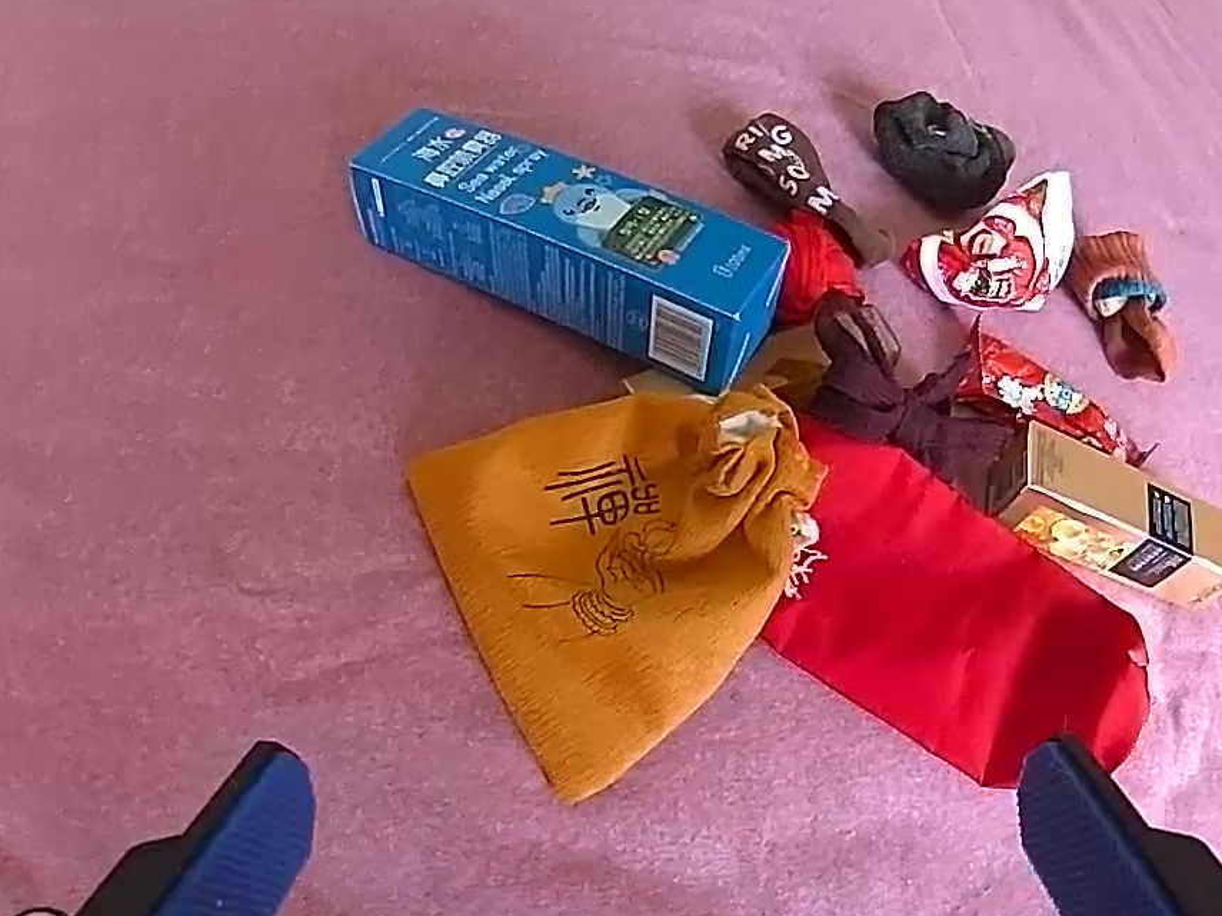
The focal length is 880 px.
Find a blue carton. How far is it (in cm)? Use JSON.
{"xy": [563, 243], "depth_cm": 30.1}
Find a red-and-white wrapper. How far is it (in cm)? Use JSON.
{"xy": [999, 250], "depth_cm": 37.9}
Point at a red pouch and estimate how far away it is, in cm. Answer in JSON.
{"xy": [949, 615], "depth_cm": 32.1}
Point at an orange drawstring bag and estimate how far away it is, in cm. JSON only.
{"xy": [613, 572], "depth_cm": 28.0}
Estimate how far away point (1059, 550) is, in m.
0.359
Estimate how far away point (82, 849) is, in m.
0.233
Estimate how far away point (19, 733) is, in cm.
24.2
